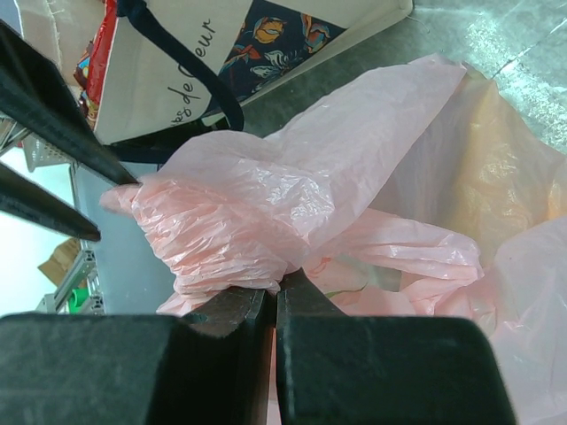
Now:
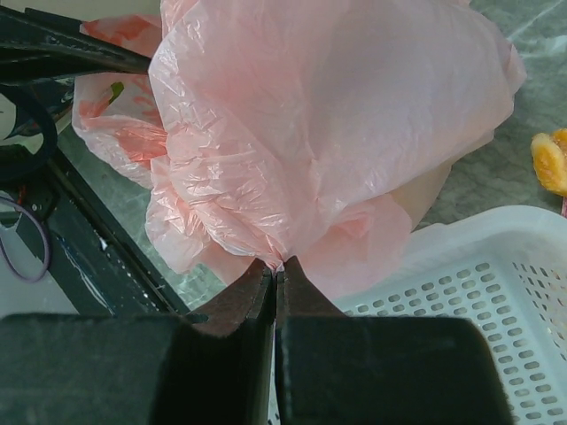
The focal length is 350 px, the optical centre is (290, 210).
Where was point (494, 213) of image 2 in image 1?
out of view
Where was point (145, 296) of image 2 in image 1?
hidden
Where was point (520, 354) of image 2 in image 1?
out of view
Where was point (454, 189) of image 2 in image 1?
out of view
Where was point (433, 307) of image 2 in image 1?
out of view
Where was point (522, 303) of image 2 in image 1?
out of view
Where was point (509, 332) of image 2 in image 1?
out of view
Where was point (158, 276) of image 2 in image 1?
hidden
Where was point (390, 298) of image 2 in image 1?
out of view
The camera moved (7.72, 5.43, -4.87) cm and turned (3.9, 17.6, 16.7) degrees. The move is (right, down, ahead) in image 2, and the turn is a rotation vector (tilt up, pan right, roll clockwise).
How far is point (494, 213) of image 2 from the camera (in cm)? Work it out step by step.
Same point in image 1: out of view, so can't triangulate
Depth by eye ≈ 19.8 cm
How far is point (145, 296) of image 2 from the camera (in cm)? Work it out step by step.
Same point in image 1: hidden, so can't triangulate
Depth by eye ≈ 45.4 cm
